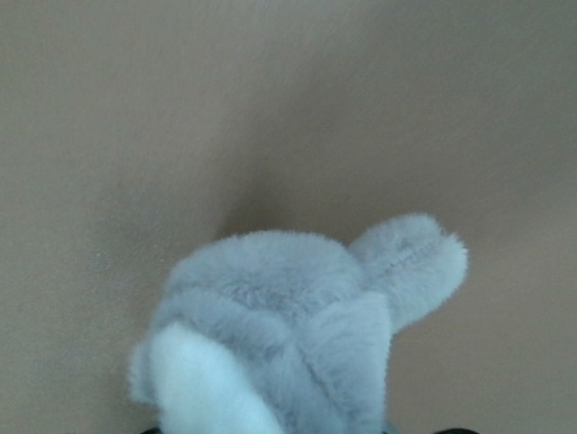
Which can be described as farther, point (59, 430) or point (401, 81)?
point (59, 430)

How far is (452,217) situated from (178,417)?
0.12 m

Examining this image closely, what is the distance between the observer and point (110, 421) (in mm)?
206

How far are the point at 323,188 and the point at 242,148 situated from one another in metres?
0.03

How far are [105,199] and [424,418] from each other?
153mm

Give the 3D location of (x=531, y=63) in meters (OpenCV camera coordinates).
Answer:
(0.084, -0.053, 0.170)

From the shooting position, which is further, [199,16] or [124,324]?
[124,324]

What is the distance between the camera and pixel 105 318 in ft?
0.64

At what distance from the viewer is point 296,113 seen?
17.6 cm

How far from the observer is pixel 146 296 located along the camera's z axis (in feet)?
0.63

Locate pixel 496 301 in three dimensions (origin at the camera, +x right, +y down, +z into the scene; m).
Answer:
(0.081, 0.033, 0.193)

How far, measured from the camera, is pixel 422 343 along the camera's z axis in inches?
7.79

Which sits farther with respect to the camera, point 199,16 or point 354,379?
point 199,16

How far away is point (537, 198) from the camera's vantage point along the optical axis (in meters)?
0.18

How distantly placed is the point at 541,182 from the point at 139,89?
0.482ft

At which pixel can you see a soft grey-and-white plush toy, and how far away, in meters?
(289, 353), 0.112 meters

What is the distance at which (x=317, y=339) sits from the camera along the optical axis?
0.371 feet

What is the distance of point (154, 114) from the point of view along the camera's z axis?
176 mm
